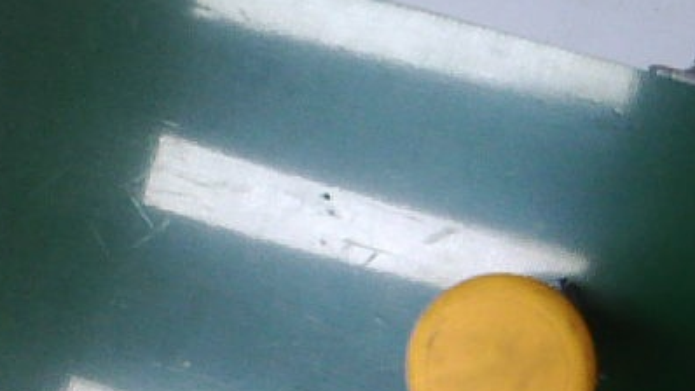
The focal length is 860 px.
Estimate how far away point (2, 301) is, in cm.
26.6
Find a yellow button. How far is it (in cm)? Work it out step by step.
Location: (502, 358)
Endpoints: (407, 370), (596, 370)
Size in pixels = 596 - 407 = 189 px
Actual size ≈ 3.9 cm
Distance = focal length · actual size / size in pixels = 860 · 3.9 / 189 = 17.7 cm
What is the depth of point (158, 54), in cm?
25.8
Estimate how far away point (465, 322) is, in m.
0.174
